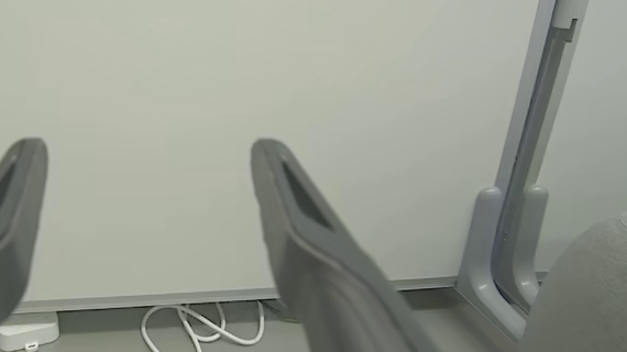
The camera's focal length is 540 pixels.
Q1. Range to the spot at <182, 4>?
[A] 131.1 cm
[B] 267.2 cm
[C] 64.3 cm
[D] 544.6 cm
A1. [C]

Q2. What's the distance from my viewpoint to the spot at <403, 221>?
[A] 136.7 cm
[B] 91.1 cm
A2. [B]

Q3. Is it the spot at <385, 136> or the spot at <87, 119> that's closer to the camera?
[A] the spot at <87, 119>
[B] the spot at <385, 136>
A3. [A]

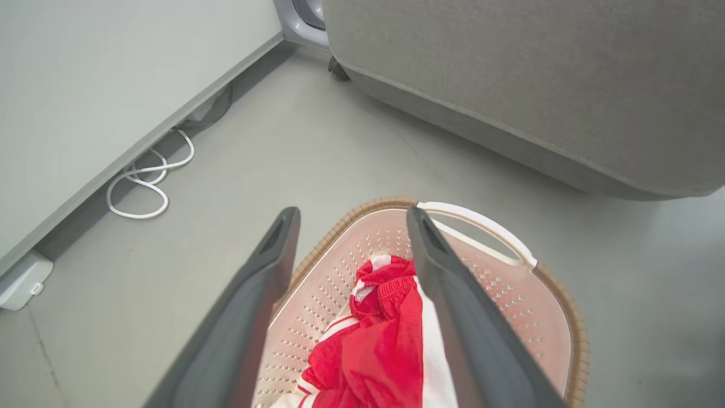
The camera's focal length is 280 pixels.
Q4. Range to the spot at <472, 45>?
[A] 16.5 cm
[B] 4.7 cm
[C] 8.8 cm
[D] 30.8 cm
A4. [D]

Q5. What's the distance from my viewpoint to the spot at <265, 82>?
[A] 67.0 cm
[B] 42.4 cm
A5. [A]

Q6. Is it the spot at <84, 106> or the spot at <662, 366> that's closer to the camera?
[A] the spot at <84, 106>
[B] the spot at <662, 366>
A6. [B]

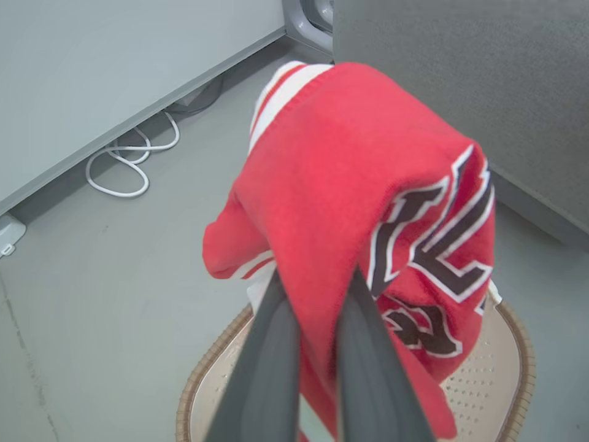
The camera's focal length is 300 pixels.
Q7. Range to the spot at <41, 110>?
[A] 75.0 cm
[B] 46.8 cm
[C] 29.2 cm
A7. [B]

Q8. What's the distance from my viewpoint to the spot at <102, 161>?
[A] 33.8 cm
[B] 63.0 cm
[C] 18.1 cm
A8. [B]

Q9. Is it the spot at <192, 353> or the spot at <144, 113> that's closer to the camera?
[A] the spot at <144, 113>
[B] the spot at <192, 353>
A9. [B]

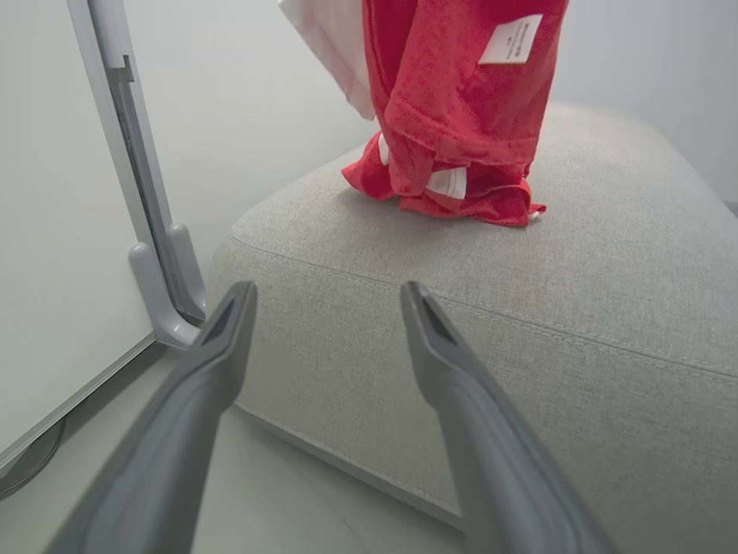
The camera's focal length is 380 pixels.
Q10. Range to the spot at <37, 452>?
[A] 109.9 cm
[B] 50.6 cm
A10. [B]

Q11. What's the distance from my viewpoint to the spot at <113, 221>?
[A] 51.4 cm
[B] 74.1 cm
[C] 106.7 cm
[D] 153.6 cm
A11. [A]

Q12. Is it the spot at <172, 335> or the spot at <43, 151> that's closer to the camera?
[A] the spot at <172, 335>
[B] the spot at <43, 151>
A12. [B]

